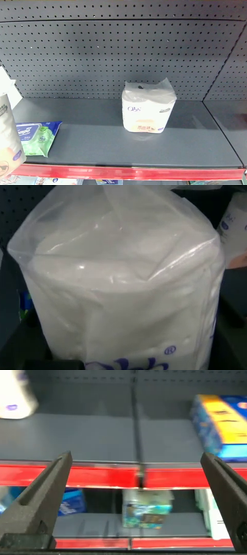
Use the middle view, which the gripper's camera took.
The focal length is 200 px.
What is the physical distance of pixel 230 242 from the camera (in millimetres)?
444

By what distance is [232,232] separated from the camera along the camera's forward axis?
42.8 centimetres

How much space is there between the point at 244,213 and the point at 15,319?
48.4 centimetres

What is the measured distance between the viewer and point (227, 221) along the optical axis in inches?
16.89

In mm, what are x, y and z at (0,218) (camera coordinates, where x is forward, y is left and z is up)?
(451, 282, 137)

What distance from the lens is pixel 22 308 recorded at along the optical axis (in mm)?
372

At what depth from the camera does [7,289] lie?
432mm

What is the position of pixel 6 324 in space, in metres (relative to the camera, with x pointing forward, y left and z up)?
(0.379, 0.225, -0.091)

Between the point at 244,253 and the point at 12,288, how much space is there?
1.710ft

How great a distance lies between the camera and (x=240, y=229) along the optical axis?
0.414 m

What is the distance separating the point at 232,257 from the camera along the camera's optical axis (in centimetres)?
47.1

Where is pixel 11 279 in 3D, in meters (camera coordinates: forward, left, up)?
(0.449, 0.255, -0.004)

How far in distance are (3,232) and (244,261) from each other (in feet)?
1.905

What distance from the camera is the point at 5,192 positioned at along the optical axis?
41.2 cm

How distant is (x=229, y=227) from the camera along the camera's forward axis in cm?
42.7
